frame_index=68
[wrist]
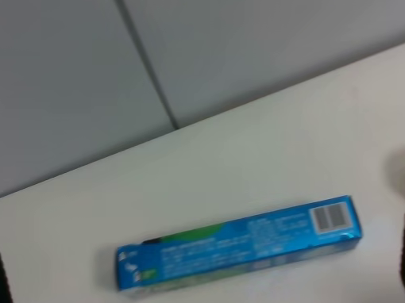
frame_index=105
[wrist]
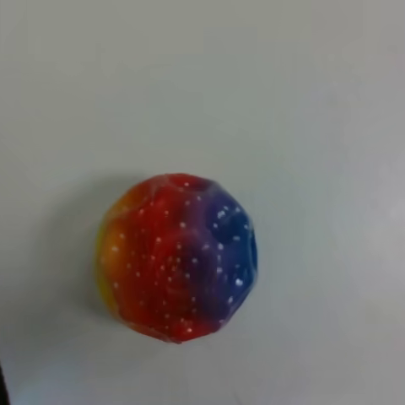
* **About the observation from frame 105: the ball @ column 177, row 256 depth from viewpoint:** 0.162 meters.
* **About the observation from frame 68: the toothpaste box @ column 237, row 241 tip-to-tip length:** 0.231 meters.
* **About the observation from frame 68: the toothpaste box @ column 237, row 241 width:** 0.054 meters.
